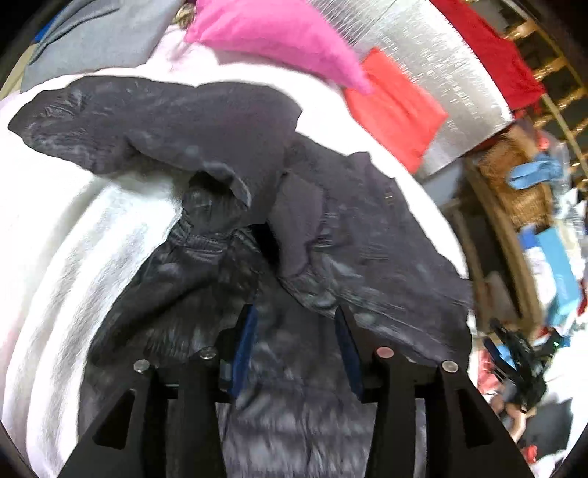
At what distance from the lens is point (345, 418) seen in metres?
0.134

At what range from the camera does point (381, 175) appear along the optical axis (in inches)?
14.42

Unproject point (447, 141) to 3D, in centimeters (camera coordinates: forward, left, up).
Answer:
(72.7, -66.8, 48.3)

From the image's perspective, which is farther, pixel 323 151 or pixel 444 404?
pixel 323 151

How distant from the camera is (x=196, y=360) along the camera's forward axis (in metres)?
0.068

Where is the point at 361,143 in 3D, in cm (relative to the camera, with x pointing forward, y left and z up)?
(46.8, -15.9, 25.3)

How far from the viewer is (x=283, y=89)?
12.96 inches

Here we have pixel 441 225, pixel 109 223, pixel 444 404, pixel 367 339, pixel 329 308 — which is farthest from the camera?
pixel 441 225

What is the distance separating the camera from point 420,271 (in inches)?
11.76

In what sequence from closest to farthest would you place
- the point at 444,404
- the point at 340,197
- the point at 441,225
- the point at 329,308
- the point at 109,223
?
the point at 444,404 < the point at 109,223 < the point at 329,308 < the point at 340,197 < the point at 441,225

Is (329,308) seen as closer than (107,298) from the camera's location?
No

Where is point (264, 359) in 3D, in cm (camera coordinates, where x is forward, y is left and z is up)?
(13.1, 1.8, -6.8)

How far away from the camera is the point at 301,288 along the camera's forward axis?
175mm

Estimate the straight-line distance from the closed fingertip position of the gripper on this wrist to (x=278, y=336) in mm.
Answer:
28

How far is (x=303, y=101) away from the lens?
351 mm

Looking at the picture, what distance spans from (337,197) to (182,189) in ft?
0.560

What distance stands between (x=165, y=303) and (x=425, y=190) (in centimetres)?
122.4

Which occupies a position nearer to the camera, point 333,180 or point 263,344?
point 263,344

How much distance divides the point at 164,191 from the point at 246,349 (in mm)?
134

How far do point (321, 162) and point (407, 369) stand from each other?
0.833ft

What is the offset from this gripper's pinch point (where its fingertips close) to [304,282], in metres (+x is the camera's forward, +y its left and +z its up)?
(0.047, -0.008, 0.011)

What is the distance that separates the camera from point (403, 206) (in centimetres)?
36.9

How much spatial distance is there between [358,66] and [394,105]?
34.6cm

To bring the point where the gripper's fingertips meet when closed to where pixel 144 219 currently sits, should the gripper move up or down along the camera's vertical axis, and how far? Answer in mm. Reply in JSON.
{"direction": "up", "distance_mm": 57}

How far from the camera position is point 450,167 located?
0.853 meters

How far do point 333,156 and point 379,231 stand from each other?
12.5 centimetres

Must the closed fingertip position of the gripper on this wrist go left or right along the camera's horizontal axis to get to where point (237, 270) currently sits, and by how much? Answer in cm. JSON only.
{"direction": "left", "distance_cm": 3.8}
